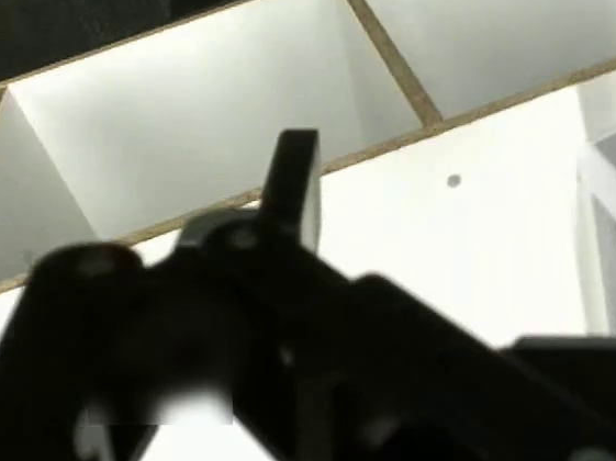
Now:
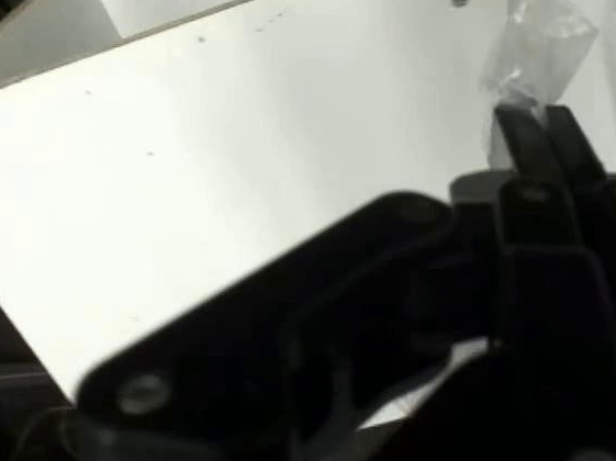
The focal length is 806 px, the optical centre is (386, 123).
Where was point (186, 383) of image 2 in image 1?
on the gripper
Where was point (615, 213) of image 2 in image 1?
on the gripper
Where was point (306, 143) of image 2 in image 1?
hidden
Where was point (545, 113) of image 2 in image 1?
moved
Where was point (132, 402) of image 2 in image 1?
on the gripper
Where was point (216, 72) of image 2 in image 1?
hidden
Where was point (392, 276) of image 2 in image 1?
on the gripper
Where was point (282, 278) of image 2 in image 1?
on the gripper
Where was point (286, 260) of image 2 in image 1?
on the gripper
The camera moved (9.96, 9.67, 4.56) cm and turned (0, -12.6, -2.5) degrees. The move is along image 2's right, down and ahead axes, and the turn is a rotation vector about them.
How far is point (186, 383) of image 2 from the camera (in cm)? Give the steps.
In image 1: it moves with the camera, so can't triangulate
Depth by eye: about 8.6 cm
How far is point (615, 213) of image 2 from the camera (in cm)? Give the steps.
In image 1: it moves with the camera, so can't triangulate
Depth by eye: about 12.2 cm
